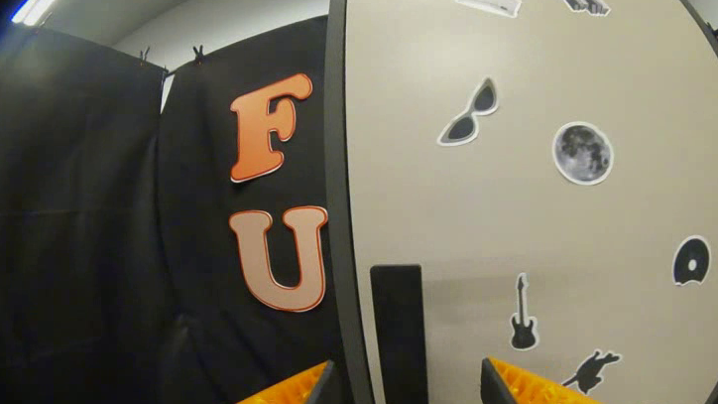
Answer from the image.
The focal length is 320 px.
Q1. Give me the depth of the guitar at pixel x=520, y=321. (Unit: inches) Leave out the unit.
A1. 7.4

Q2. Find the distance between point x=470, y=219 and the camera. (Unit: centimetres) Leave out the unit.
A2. 20.3

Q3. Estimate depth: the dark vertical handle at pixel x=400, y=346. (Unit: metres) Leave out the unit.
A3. 0.212

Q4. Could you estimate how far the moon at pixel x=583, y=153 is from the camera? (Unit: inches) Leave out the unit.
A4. 7.1

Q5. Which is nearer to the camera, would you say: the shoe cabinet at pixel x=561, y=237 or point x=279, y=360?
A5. shoe cabinet at pixel x=561, y=237

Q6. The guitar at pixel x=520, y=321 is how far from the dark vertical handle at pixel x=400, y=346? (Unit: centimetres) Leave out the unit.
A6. 8.9

